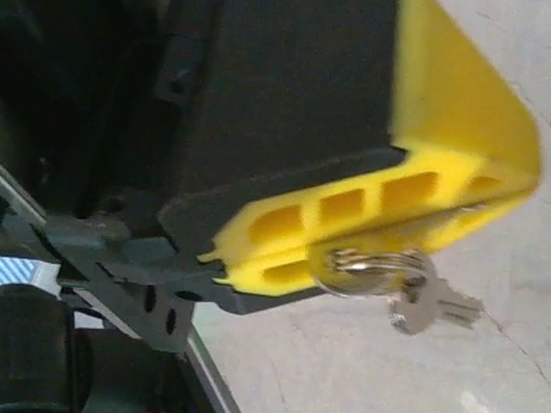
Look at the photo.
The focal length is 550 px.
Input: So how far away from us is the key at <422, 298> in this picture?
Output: 4.3 inches, roughly.
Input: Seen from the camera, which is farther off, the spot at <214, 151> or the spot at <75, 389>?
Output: The spot at <75, 389>, by depth.
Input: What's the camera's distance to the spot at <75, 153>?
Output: The camera is 3.7 inches from the spot at <75, 153>.
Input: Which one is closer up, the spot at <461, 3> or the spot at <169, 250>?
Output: the spot at <169, 250>
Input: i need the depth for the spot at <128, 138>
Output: Close to 3.9 inches.
